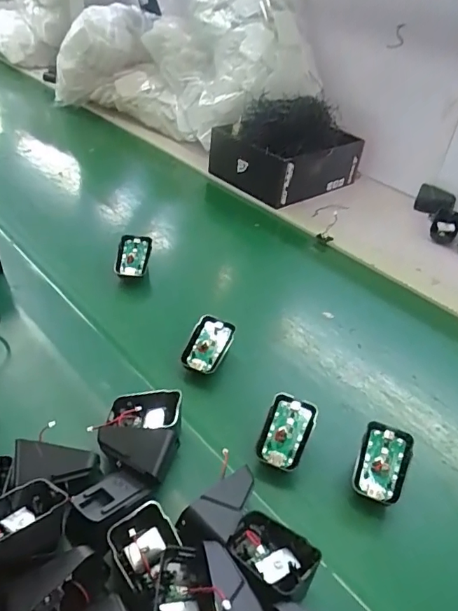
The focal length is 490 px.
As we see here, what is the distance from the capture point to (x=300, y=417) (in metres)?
0.47

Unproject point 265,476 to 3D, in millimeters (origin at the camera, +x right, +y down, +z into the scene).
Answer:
(34, 160, 457)

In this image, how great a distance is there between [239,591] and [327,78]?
2.998 feet

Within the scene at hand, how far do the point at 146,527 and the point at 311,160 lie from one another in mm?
702

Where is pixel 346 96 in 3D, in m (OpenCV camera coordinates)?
(0.232, -0.413, 0.968)

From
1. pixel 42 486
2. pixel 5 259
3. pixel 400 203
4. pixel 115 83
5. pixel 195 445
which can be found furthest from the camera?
pixel 115 83

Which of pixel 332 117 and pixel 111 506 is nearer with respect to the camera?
pixel 111 506

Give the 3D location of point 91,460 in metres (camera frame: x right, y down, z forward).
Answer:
(-0.115, 0.129, 0.408)

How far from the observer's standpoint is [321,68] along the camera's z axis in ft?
3.15

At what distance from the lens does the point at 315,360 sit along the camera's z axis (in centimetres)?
57.9

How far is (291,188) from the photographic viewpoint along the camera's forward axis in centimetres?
87.5

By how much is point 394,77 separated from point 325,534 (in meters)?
0.84

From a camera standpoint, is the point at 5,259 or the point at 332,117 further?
the point at 332,117

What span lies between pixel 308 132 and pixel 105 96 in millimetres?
583

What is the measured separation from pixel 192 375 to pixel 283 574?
23.9 centimetres

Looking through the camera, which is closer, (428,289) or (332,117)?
(428,289)

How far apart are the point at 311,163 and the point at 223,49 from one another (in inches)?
11.41

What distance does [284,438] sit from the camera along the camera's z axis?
1.501 feet

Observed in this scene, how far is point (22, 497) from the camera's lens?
37.0 cm

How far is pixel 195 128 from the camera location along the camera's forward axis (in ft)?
3.35

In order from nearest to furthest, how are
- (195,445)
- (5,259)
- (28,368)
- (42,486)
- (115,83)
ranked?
(42,486), (195,445), (28,368), (5,259), (115,83)

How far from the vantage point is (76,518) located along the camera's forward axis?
1.213ft

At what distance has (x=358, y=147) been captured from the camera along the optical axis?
97.6 centimetres
